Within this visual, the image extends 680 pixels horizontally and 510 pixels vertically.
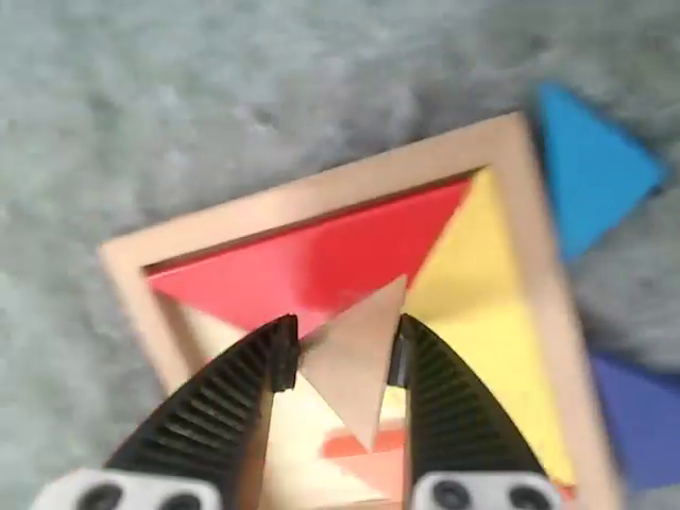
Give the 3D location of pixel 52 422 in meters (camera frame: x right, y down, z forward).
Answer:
(-0.107, 0.066, 0.183)

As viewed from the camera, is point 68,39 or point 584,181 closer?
point 584,181

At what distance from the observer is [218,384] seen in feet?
0.32

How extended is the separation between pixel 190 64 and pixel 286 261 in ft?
0.20

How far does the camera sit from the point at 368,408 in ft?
0.34

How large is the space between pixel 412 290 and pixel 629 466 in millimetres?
78

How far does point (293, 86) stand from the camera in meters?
0.13

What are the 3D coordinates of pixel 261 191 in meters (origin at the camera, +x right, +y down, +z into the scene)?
(-0.021, -0.016, 0.139)

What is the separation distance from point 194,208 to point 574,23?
11.0 cm

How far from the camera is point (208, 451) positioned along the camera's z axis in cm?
8.3

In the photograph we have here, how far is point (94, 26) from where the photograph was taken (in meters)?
0.14

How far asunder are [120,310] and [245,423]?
0.09 meters

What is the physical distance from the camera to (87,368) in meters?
0.17

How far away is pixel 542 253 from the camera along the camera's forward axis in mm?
120

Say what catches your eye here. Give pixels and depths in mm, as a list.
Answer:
- blue triangle (590, 175): 114 mm
- yellow triangle (478, 287): 126 mm
- square wooden tray (319, 191): 127 mm
- plain wooden triangle (356, 377): 106 mm
- red triangle (308, 266): 134 mm

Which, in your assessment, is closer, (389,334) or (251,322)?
(389,334)

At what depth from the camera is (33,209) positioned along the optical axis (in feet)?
0.52

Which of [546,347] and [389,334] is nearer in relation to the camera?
[389,334]
